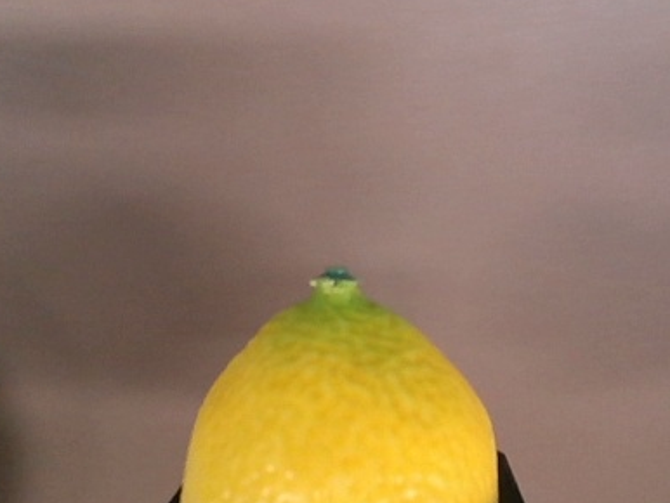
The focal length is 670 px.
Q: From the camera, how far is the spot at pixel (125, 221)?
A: 11.0 in
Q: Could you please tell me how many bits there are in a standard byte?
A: Eight bits
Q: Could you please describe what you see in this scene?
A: A yellow lemon with a greenish tip is at the bottom of the view, with small black parts just visible on either side of it. Behind it is a plain, blurry, greyish-brown surface with soft darker patches.
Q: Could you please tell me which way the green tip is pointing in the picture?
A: Towards the top
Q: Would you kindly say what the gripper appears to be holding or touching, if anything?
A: A yellow lemon
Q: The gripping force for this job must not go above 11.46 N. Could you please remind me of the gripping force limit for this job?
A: The gripping force limit is 11.46 N.
